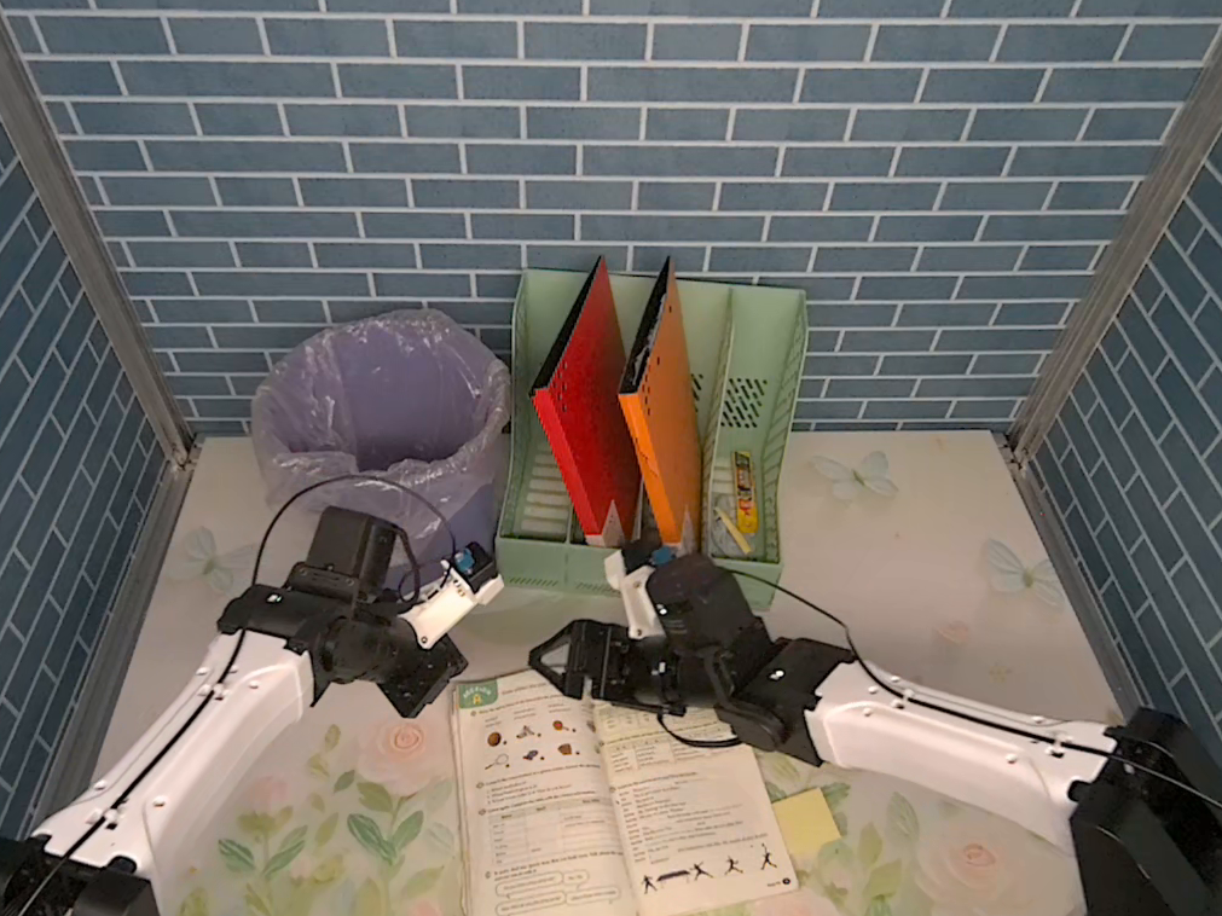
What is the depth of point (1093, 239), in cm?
104.2
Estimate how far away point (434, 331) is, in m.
0.95
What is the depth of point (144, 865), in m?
0.44
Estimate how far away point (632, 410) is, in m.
0.85
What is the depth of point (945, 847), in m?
0.88
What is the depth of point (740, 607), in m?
0.66
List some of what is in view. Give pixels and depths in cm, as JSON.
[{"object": "orange folder", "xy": [658, 400], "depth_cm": 89.0}, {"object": "purple trash bin", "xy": [401, 412], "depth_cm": 101.3}, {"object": "red folder", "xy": [585, 401], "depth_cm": 87.3}, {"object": "pens in organizer", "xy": [743, 464], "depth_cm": 119.0}]
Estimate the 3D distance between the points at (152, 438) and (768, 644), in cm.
92.6
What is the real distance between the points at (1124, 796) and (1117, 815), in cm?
5.0
